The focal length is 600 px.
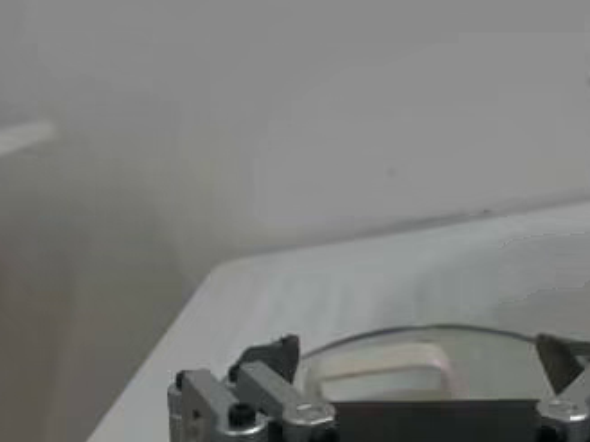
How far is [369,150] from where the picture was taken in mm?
716

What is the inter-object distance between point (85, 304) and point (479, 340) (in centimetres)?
59.3

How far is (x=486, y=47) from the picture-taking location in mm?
650

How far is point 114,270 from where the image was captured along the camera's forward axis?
0.84 m

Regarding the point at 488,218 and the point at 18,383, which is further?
the point at 18,383

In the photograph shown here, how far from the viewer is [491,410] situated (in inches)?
6.35

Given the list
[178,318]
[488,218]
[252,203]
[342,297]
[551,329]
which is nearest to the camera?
[551,329]

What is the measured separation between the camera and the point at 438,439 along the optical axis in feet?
0.50

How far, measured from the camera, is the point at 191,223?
794 millimetres

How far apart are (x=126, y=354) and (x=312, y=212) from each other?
0.34 m

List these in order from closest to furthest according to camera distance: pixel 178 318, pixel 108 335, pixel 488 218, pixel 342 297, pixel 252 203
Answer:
1. pixel 342 297
2. pixel 178 318
3. pixel 488 218
4. pixel 252 203
5. pixel 108 335

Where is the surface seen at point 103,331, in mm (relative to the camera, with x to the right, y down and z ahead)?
(-261, 153, 872)

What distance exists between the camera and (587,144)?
659 millimetres

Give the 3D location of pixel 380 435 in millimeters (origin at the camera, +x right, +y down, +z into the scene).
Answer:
(23, 57, 157)

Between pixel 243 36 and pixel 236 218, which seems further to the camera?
pixel 236 218

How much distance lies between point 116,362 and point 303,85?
1.565 ft

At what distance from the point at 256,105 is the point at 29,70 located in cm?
28.1

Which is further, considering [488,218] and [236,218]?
[236,218]

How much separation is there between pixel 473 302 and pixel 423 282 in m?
0.07

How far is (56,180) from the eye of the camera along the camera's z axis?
812 millimetres

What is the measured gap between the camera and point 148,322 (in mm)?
853

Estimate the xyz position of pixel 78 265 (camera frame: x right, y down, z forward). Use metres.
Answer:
(-0.285, 0.059, 0.846)

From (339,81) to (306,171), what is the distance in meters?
0.12
